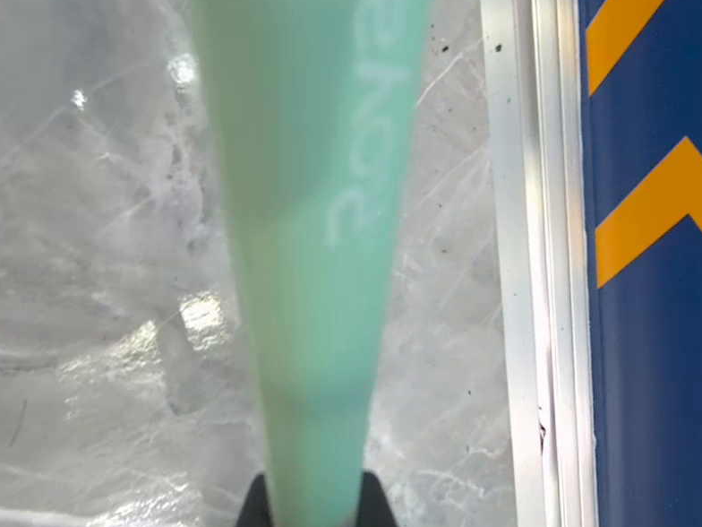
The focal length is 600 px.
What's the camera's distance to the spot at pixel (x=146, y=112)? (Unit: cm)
About 13 cm.
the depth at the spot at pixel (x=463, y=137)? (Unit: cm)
18 cm, roughly.
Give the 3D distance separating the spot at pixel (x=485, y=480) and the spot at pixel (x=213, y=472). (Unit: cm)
roughly 10 cm
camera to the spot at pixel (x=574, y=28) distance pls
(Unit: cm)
24 cm.
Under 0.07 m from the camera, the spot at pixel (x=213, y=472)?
Nope
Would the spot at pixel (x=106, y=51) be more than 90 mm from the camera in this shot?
Yep
